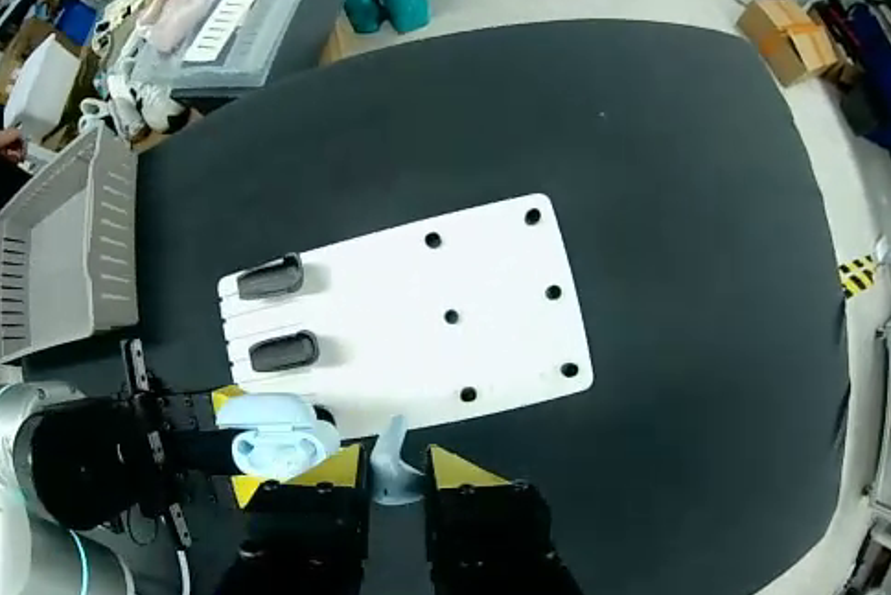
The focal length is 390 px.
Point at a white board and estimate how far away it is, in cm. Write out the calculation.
Position in the image: (420, 319)
Endpoints: (380, 232), (427, 426)
Apparent size = √((427 − 380)² + (426 − 232)²) = 200 px
True size ≈ 15.8 cm
Distance = focal length × true size ÷ apparent size = 390 × 15.8 ÷ 200 = 30.8 cm
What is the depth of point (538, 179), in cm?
29.5
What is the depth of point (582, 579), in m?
0.265
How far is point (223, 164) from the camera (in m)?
0.352
